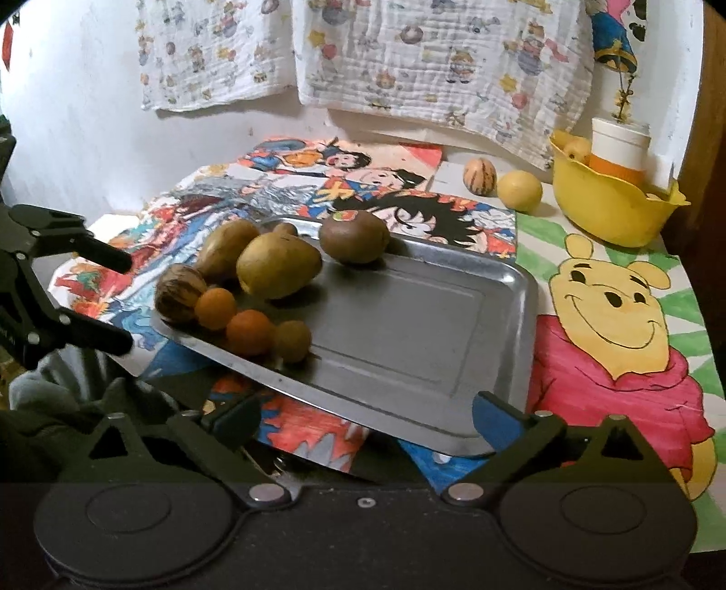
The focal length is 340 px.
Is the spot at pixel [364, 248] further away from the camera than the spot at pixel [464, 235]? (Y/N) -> N.
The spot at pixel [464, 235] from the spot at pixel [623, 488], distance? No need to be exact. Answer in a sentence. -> I'd say 347 millimeters.
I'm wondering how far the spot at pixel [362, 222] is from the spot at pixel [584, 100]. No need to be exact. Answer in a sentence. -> It's about 404 millimeters.
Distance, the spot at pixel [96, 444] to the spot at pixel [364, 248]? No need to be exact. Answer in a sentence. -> I get 258 millimeters.
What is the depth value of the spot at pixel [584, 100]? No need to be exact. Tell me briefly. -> Around 348 millimeters.
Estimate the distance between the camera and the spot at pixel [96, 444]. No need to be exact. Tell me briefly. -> Somewhere near 57 millimeters.
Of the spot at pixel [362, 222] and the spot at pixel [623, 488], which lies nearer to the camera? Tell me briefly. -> The spot at pixel [623, 488], it seems.
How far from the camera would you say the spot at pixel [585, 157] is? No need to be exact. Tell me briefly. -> Roughly 353 millimeters from the viewpoint.
